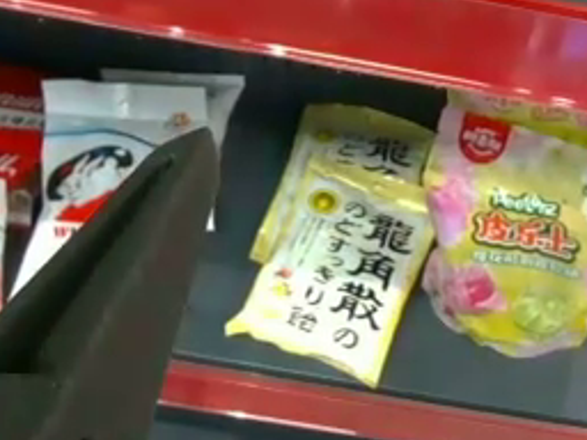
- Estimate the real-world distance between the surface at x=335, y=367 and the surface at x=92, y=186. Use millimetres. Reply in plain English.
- Straight-line distance, the surface at x=335, y=367 to the surface at x=92, y=186: 259 millimetres.
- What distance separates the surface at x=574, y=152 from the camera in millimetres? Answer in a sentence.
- The distance from the camera to the surface at x=574, y=152 is 504 millimetres.
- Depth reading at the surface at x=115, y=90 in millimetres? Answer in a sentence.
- The surface at x=115, y=90 appears at a camera distance of 721 millimetres.
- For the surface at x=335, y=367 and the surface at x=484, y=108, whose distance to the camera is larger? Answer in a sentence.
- Between the surface at x=335, y=367 and the surface at x=484, y=108, the one lying at greater depth is the surface at x=335, y=367.
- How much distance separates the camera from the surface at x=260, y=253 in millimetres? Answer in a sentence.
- The surface at x=260, y=253 lies at roughly 680 millimetres from the camera.
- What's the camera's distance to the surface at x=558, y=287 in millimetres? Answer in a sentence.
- Along the camera's viewing axis, the surface at x=558, y=287 is 553 millimetres out.
